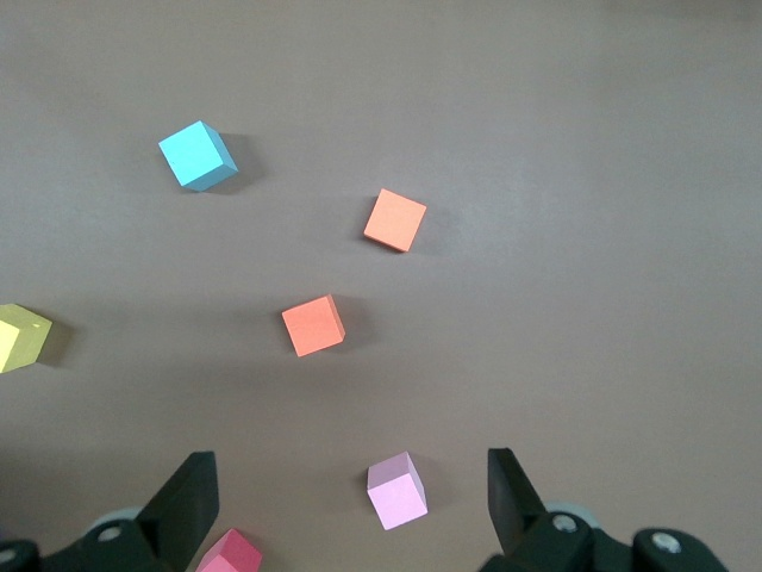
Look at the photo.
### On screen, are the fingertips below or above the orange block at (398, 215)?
In the image, the fingertips are below the orange block at (398, 215).

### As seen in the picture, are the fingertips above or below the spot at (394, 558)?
In the picture, the fingertips are above the spot at (394, 558).

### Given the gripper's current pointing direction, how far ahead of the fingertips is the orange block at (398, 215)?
Measured along the approach axis, the fingertips are short of the orange block at (398, 215) by 40.9 centimeters.

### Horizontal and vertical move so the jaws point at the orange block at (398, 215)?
To aim the arm at the orange block at (398, 215), jog it 3.2 centimeters to the right and 10.1 centimeters up.

